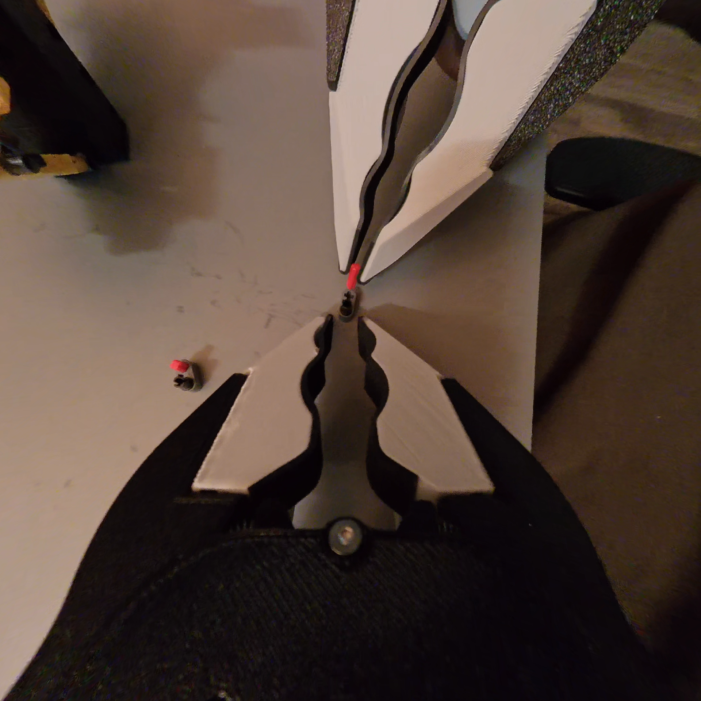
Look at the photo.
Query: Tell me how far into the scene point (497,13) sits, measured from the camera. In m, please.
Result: About 0.081 m
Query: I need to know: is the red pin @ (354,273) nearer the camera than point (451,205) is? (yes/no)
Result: No
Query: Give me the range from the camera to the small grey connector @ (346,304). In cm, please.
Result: About 15.2 cm
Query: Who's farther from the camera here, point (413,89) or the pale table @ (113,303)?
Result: Point (413,89)
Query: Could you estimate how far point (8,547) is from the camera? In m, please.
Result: About 0.122 m
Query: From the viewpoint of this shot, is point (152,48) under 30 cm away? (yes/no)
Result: Yes
